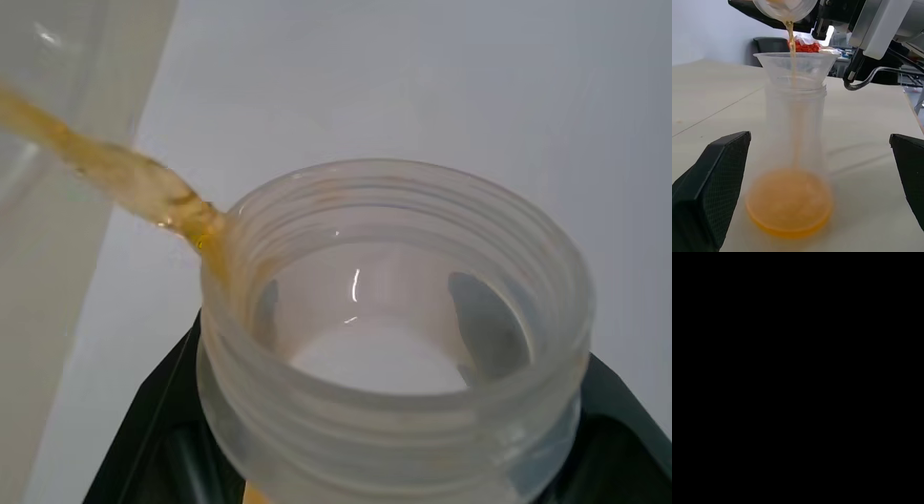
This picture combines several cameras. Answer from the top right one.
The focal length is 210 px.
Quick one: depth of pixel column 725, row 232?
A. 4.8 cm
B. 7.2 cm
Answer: B.
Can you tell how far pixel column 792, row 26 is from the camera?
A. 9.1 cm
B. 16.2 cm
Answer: B.
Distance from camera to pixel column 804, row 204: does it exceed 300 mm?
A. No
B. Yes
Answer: A.
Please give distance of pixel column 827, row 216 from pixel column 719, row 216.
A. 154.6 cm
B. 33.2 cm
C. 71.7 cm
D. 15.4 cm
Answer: D.
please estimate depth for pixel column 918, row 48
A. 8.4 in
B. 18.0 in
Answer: A.
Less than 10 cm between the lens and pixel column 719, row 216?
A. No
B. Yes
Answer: B.
